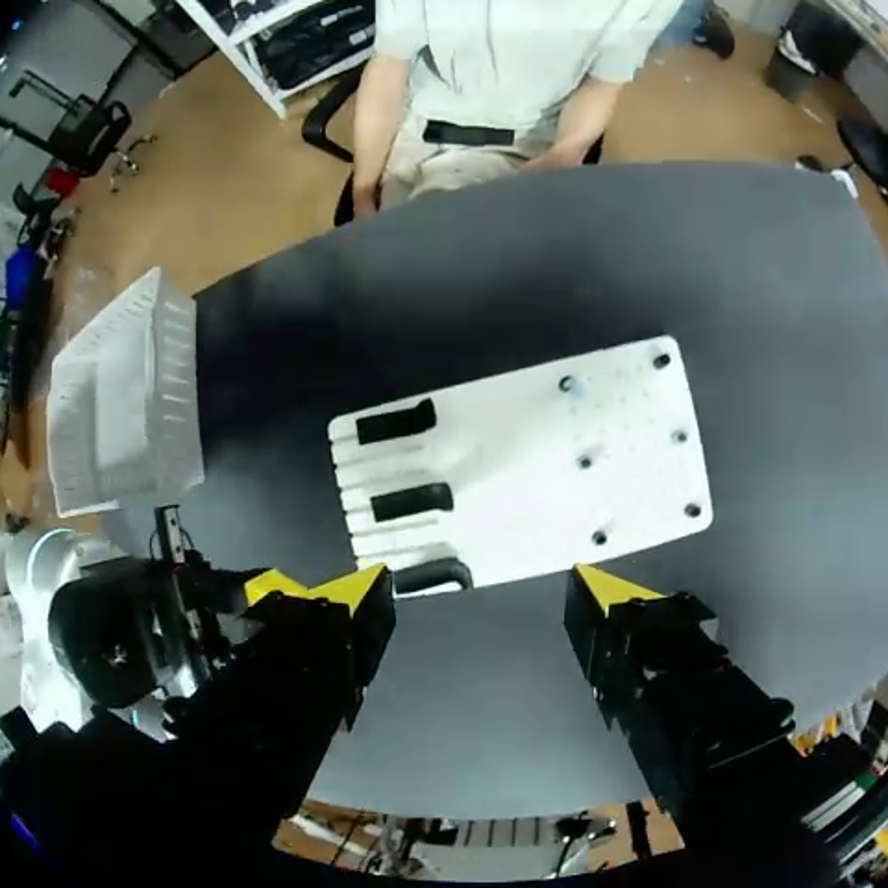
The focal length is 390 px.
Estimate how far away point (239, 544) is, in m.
0.328
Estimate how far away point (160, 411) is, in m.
0.279
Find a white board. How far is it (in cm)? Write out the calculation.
Location: (585, 472)
Endpoints: (497, 375), (547, 573)
Apparent size = sqrt((547 - 497)**2 + (573 - 375)**2) = 204 px
Physical size ~ 16.1 cm
Distance = focal length * physical size / apparent size = 390 * 16.1 / 204 = 30.8 cm
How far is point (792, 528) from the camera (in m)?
0.281
